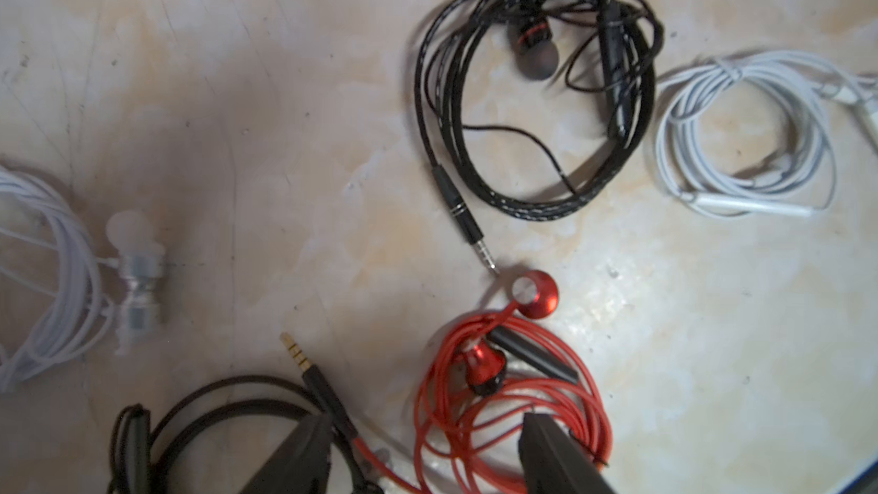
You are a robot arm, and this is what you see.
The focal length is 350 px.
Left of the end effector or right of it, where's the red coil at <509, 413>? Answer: Right.
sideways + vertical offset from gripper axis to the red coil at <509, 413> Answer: 3.0 cm right; 2.1 cm down.
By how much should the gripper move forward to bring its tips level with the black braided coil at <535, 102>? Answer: ~7.2 cm.
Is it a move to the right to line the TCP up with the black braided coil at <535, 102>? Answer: Yep.
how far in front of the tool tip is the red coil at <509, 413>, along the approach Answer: ~2.2 cm.
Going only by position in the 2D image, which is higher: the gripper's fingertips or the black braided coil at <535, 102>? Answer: The black braided coil at <535, 102>.
